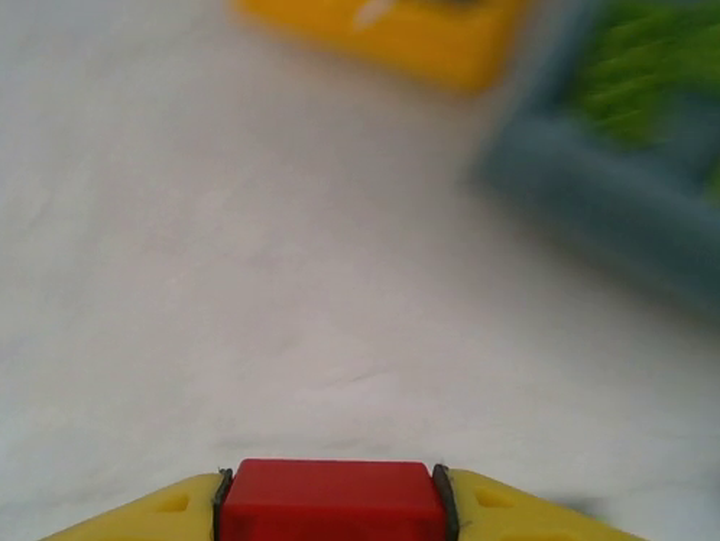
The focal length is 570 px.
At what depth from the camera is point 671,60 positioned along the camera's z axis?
0.808 ft

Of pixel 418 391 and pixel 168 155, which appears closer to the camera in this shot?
pixel 418 391

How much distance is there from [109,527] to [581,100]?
0.24 metres

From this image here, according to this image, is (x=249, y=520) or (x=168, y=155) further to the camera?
(x=168, y=155)

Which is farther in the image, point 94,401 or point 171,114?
point 171,114

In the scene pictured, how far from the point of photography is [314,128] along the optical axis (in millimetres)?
273

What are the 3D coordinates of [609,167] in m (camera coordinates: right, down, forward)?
(0.084, -0.035, 0.198)

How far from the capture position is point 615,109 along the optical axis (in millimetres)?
245

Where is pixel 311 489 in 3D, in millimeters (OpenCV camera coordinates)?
(-7, 31, 79)

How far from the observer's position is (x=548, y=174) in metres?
0.21

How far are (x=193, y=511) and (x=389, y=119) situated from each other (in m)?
0.23

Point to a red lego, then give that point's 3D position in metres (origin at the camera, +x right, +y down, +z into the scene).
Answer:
(330,514), at (-0.004, 0.032, 0.073)

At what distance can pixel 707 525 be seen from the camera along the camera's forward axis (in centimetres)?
23.4

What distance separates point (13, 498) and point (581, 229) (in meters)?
0.27

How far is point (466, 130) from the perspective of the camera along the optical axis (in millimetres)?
270

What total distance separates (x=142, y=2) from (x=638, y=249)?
0.26 m

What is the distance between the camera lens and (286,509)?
0.07 m

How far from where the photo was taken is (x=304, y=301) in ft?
0.84
